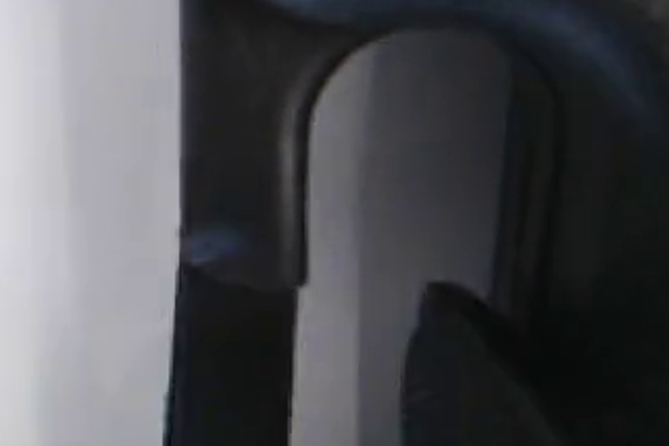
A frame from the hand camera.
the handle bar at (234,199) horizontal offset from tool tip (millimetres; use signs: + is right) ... 3
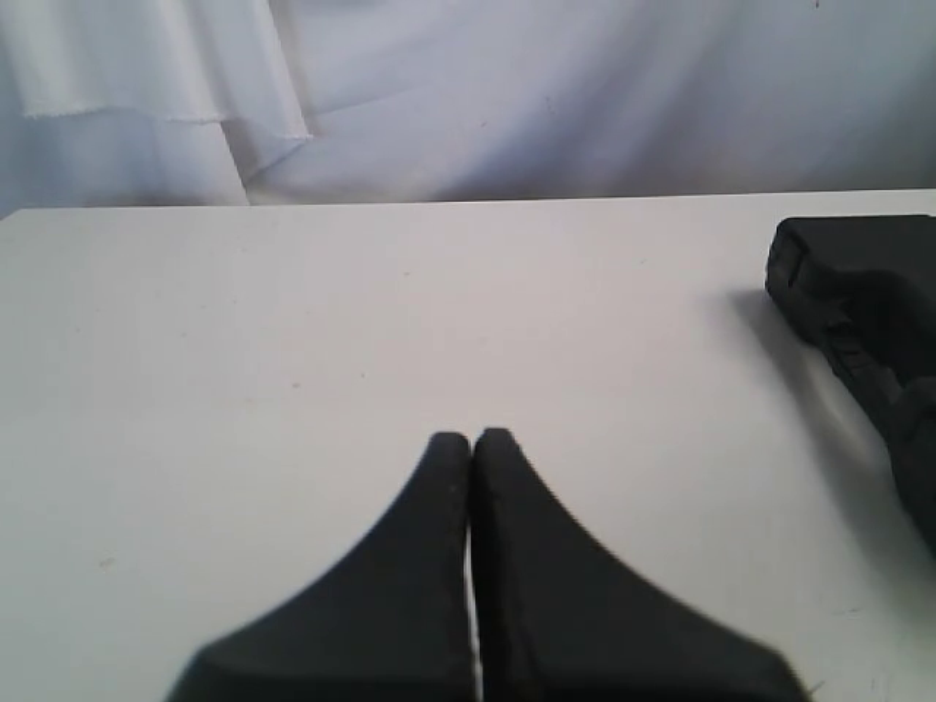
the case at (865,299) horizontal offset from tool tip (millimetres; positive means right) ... 234
